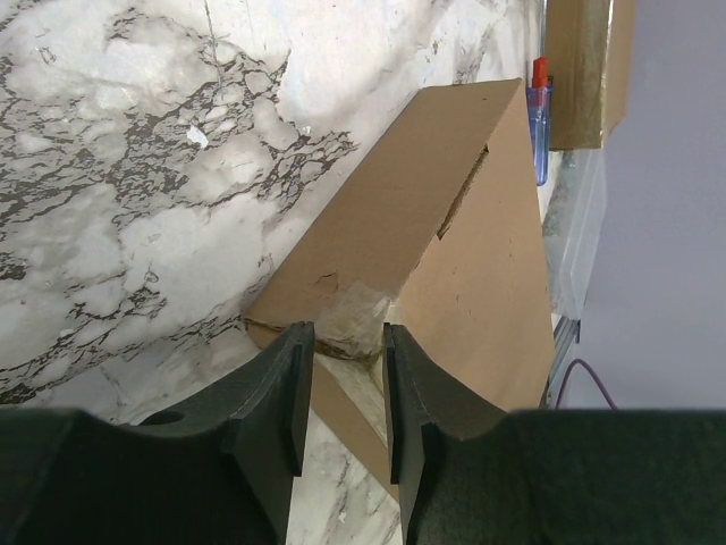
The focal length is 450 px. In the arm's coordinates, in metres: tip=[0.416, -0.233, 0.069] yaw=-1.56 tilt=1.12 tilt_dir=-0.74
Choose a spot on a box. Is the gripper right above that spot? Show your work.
Box: pixel (588, 45)
Going straight down, the gripper lands at: (341, 333)
Error right in the picture ≈ 0.375 m
Error up in the picture ≈ 0.194 m
Picture right, in the arm's axes = (cos(yaw), sin(yaw)) = (cos(-1.56), sin(-1.56)) = (0.011, -1.000)
Picture up, in the arm's axes = (-sin(yaw), cos(yaw)) = (1.000, 0.011)
Move = error right × picture right + error up × picture up = 0.375 × (0.011, -1.000) + 0.194 × (1.000, 0.011) = (0.198, -0.373) m
Goal = tip + move = (0.416, -0.233) + (0.198, -0.373) = (0.614, -0.606) m
Length of the move = √(0.198² + (-0.373)²) = 0.422 m
Lined up (within 0.02 m)? 0.422 ≥ 0.02, so no
